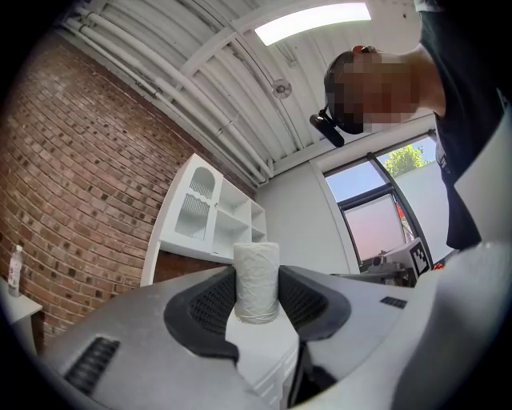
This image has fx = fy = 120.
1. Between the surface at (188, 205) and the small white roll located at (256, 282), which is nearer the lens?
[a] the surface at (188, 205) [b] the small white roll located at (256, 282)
[b] the small white roll located at (256, 282)
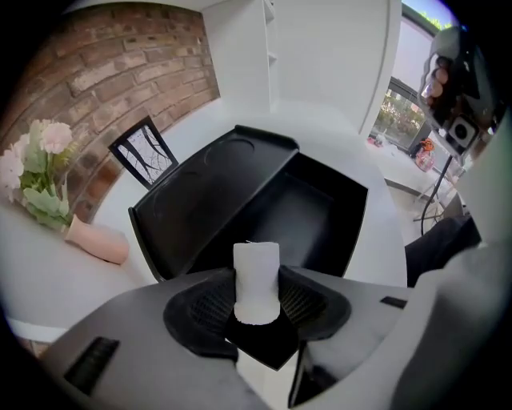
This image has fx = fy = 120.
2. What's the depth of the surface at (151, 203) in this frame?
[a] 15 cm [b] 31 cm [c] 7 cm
[a] 15 cm
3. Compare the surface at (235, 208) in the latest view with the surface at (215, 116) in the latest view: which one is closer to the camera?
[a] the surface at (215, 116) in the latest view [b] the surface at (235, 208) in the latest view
[b] the surface at (235, 208) in the latest view
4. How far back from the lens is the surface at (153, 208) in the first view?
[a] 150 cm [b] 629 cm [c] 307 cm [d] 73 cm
[d] 73 cm
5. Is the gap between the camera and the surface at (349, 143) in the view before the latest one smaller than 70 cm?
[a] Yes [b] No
[b] No
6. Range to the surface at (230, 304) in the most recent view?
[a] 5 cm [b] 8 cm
[b] 8 cm
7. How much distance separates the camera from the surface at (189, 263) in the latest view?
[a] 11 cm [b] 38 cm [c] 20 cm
[a] 11 cm
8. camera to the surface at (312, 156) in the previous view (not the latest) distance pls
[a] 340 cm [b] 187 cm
[b] 187 cm
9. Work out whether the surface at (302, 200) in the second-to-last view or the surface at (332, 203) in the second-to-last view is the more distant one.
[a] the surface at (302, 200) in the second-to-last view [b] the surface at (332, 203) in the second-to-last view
[a] the surface at (302, 200) in the second-to-last view
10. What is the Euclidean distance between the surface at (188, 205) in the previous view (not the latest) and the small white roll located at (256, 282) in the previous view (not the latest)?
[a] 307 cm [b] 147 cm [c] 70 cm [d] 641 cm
[c] 70 cm
